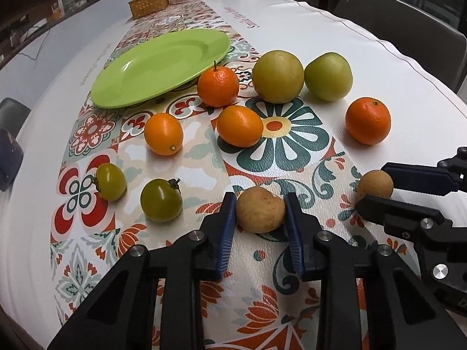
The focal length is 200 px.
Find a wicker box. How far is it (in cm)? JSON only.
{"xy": [153, 2], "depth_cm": 60.7}
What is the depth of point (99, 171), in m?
0.12
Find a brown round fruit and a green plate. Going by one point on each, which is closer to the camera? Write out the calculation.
Brown round fruit: pixel (259, 210), depth ≈ 10.3 cm
Green plate: pixel (164, 63), depth ≈ 25.9 cm
Compare the depths: 10.3 < 25.9
Answer: brown round fruit
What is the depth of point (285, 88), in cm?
16.7
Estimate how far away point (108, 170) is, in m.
0.12
